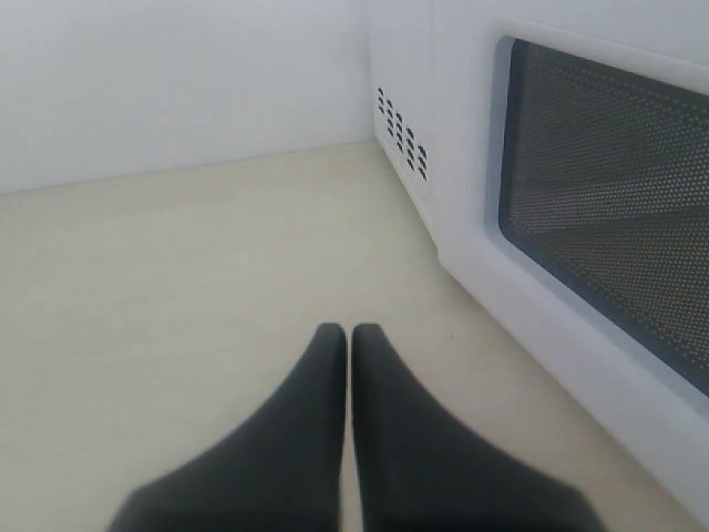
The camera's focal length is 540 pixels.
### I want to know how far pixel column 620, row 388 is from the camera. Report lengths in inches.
Around 10.6 in

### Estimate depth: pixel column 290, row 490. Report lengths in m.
Around 0.055 m

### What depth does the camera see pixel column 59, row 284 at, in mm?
Around 485 mm

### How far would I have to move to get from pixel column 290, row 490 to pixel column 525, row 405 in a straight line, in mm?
Around 306 mm

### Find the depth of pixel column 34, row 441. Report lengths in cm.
Around 34.1 cm

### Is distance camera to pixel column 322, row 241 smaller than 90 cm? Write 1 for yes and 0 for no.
1

